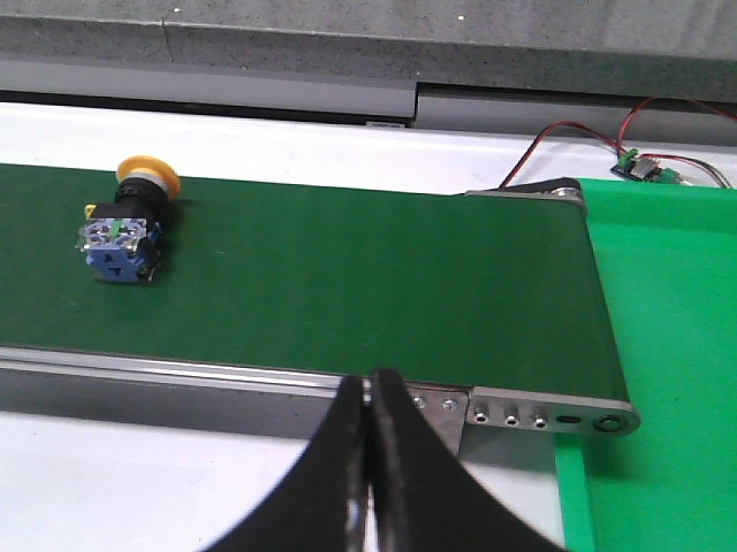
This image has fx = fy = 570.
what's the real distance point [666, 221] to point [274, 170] 0.325 m.
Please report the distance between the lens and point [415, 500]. 0.070 m.
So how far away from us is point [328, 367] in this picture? 0.288 m.
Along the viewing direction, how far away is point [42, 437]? 0.333 m.
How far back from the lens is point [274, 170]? 0.507 m.
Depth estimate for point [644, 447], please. 0.324 m.
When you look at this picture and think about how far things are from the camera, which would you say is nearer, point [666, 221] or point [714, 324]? Point [714, 324].
